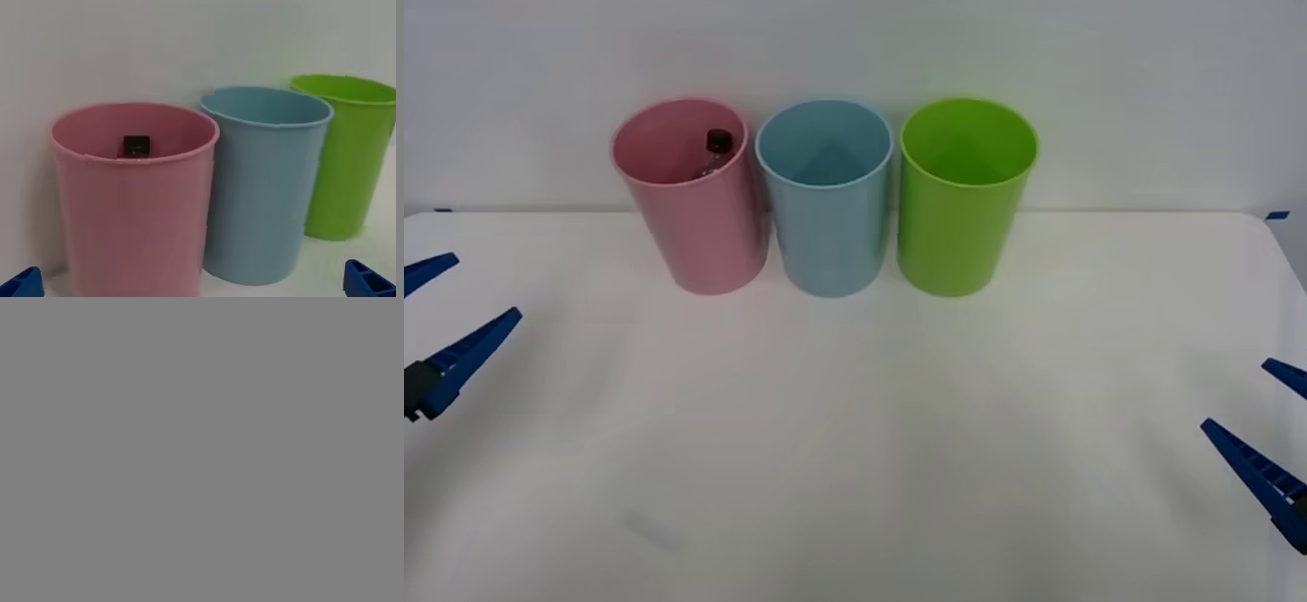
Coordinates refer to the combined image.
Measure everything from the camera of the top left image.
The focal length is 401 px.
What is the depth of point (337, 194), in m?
0.580
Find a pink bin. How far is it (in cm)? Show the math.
Location: (136, 242)
Edge pixels: (63, 225), (206, 225)
Size in pixels = 206 - 63 = 143 px
Actual size ~ 14.0 cm
Distance from the camera = focal length * actual size / size in pixels = 401 * 14.0 / 143 = 39.3 cm
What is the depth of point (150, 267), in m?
0.378
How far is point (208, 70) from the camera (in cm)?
52.9
